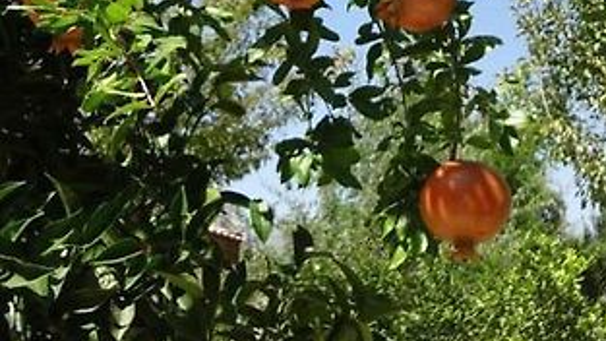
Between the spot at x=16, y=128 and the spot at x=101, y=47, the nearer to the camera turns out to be the spot at x=101, y=47.
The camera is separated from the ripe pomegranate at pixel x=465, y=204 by 4.5 feet.
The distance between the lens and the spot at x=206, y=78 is 5.1 feet.
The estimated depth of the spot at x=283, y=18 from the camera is 4.9 feet.
